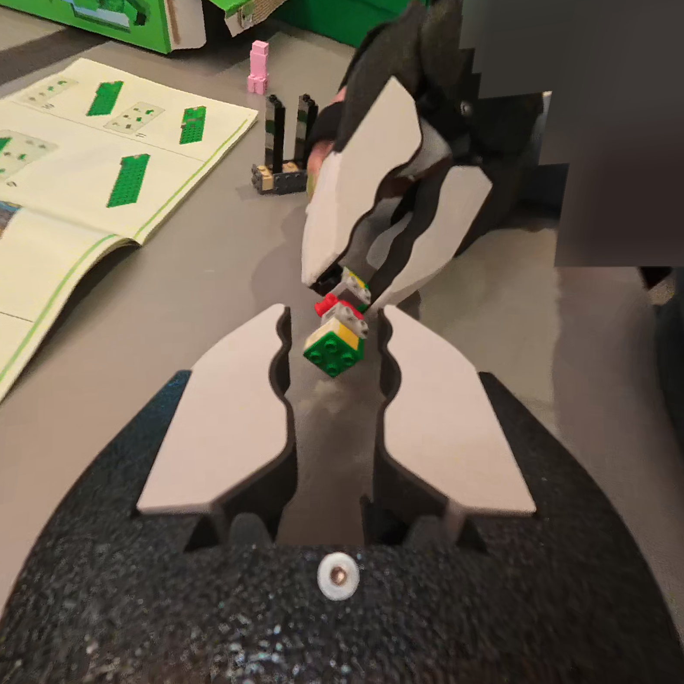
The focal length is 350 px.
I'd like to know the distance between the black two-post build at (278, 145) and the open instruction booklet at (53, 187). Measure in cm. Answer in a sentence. The actual distance between the black two-post build at (278, 145) and the open instruction booklet at (53, 187) is close to 15 cm.
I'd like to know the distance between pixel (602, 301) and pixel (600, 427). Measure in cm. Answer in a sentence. The actual distance between pixel (602, 301) and pixel (600, 427) is close to 11 cm.
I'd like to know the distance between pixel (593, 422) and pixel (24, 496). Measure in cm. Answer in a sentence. The actual distance between pixel (593, 422) and pixel (24, 496) is close to 28 cm.
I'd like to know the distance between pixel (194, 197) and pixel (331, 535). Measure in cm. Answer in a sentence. The actual distance between pixel (194, 197) and pixel (331, 535) is close to 24 cm.
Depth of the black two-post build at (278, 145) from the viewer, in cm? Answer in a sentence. The black two-post build at (278, 145) lies at roughly 24 cm from the camera.
